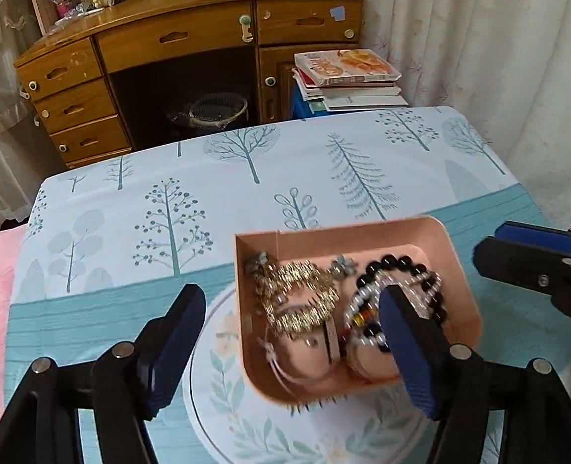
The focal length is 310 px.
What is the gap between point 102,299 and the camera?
0.254 meters

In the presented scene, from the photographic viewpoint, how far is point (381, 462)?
175mm

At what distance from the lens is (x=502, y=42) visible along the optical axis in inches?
14.26

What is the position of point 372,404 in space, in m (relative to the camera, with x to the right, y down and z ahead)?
(0.067, 0.135, 0.203)

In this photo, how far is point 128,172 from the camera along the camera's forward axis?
346 millimetres

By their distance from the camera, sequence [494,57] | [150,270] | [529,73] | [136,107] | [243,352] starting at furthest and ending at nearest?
1. [136,107]
2. [494,57]
3. [529,73]
4. [150,270]
5. [243,352]

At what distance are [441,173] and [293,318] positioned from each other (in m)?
0.258

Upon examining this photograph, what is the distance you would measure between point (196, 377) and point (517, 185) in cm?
44.1

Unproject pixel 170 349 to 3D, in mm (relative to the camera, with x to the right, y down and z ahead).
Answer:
(-35, 36, 83)

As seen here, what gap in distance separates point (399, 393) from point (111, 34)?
41.17 inches

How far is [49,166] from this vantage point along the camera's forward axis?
963mm

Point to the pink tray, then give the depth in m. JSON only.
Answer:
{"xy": [458, 271], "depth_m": 0.218}

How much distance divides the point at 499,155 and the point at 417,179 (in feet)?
0.924

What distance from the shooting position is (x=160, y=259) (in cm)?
27.9

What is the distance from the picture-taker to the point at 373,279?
9.61 inches

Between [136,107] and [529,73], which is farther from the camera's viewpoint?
[136,107]

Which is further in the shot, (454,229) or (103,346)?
(454,229)

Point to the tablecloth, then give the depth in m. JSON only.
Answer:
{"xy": [240, 185], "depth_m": 0.331}

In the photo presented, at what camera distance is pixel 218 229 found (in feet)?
0.978
